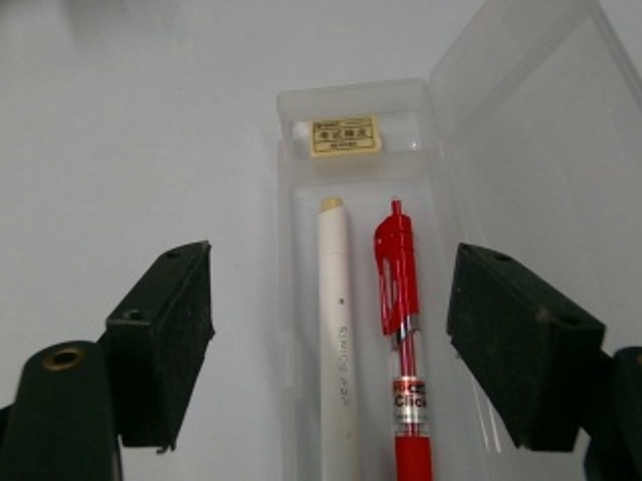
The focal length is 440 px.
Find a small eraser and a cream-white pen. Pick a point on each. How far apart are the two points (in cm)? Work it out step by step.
Small eraser: pixel (346, 135), depth ≈ 20.5 cm
Cream-white pen: pixel (340, 323), depth ≈ 16.8 cm
Gap across the image ≈ 8.2 cm
Depth gap = 20.5 - 16.8 = 3.7 cm
Straight-line distance = √(gap across the image² + depth gap²) = √(8.2² + 3.7²) = 9.0 cm
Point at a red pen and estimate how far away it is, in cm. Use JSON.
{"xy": [400, 331], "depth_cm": 16.3}
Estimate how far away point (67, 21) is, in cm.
29.1
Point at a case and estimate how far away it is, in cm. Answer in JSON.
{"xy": [299, 249], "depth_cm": 19.4}
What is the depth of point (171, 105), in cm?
24.4
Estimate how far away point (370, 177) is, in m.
0.207
